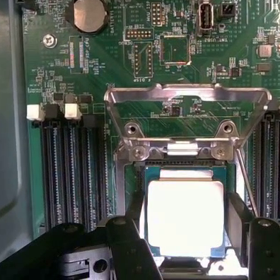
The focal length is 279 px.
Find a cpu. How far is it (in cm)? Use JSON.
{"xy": [184, 218], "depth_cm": 14.1}
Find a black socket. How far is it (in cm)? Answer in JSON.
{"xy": [177, 162], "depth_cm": 16.0}
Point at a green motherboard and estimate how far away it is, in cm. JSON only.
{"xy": [150, 47], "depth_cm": 16.2}
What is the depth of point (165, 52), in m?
0.162
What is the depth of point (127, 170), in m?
0.167
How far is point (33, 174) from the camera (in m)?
0.168
